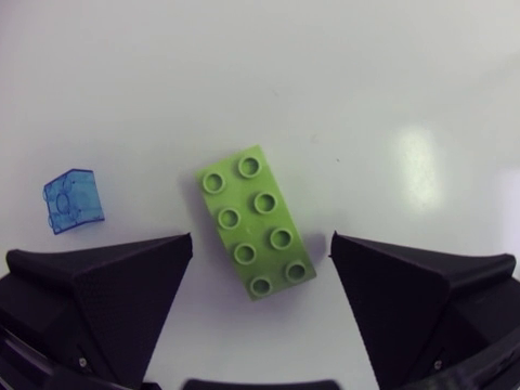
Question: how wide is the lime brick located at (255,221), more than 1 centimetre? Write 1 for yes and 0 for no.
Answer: 1

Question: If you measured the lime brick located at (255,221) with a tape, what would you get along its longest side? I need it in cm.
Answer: Estimated 6.1 centimetres.

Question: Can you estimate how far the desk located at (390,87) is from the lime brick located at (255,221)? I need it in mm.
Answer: ~105 millimetres

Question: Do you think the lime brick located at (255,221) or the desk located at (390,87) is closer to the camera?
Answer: The lime brick is closer to the camera.

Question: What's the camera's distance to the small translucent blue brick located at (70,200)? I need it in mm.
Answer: The camera is 105 millimetres from the small translucent blue brick located at (70,200).

